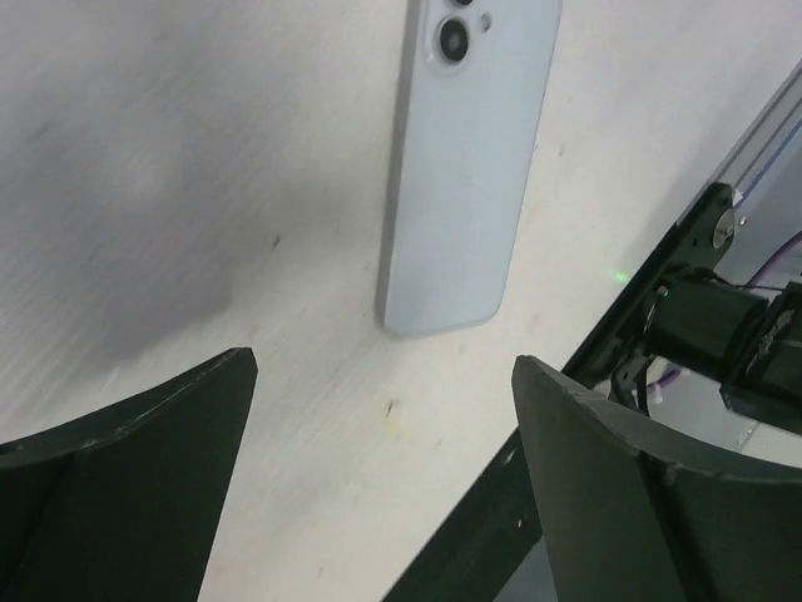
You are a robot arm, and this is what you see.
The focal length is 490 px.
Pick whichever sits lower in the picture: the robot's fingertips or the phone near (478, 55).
The robot's fingertips.
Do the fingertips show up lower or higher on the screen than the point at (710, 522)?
Higher.
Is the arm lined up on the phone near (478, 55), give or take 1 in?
No.
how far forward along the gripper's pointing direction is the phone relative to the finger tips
4.1 in.
